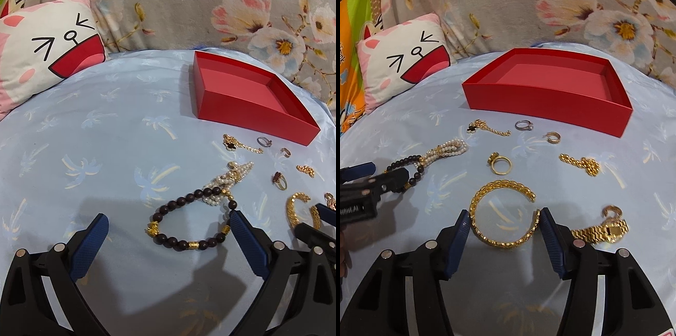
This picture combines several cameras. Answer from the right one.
Q1. From the camera, how far is the stone @ (x=500, y=162)? Reply in plain English.
A1. Roughly 6.5 inches.

Q2. Between the open red box @ (x=546, y=103) and the gold watch @ (x=605, y=230), which is nearer the lens? Reply in plain English.
A2. The gold watch sits closer.

Q3. Need depth of the spot at pixel (x=591, y=177) from the camera. Reply in plain English.
A3. I'd say 5.6 inches.

Q4. I wonder if the spot at pixel (x=423, y=241) is further away from the camera than the spot at pixel (x=522, y=177). (Y/N)
A4. N

Q5. Check whether the distance from the camera to the spot at pixel (x=484, y=272) is below 1.8 inches. (Y/N)
A5. N

Q6. What's the camera's distance to the spot at pixel (x=503, y=214)? Reply in plain English.
A6. Approximately 5.0 inches.

